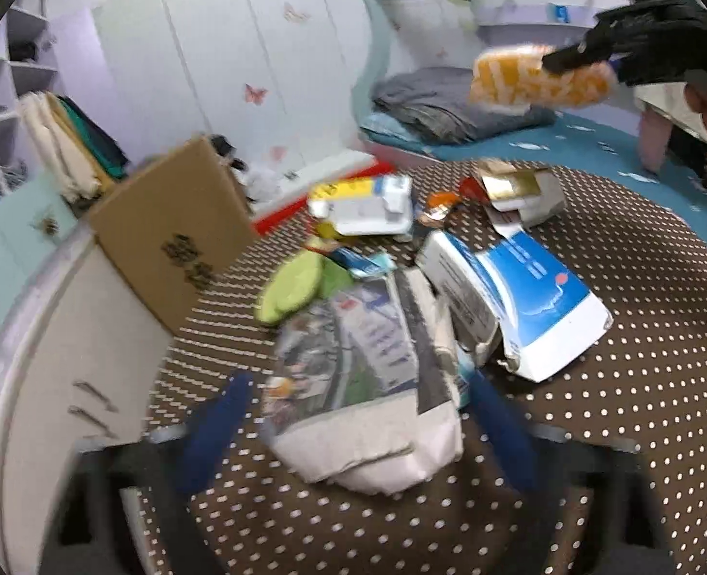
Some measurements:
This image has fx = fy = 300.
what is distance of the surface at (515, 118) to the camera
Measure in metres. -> about 1.099 metres
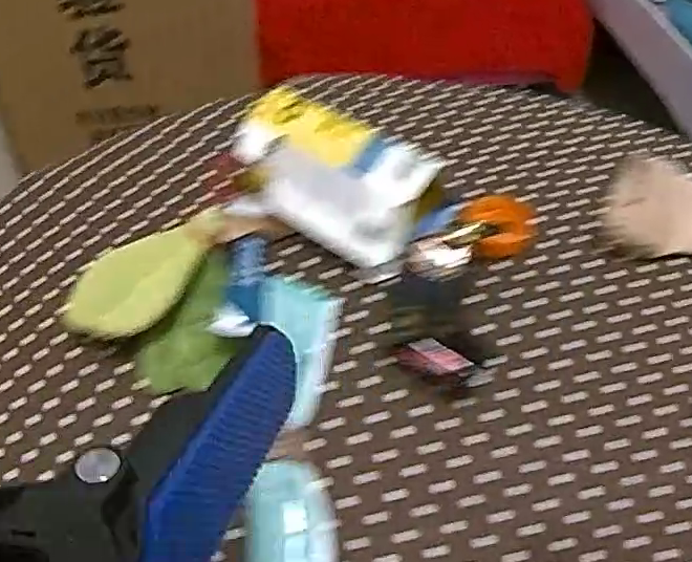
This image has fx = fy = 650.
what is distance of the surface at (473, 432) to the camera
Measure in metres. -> about 0.239 metres
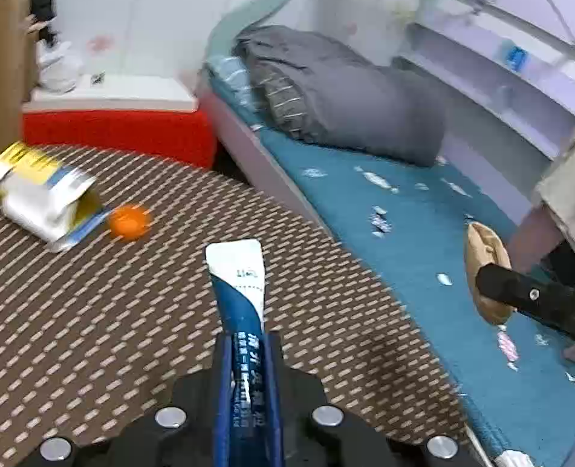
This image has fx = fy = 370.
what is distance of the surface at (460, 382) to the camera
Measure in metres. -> about 0.663 metres
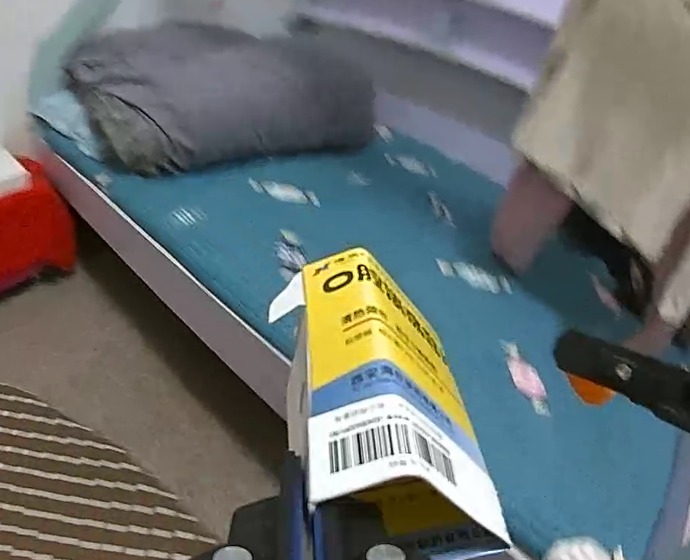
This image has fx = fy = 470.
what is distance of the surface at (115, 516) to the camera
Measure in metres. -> about 0.190 metres
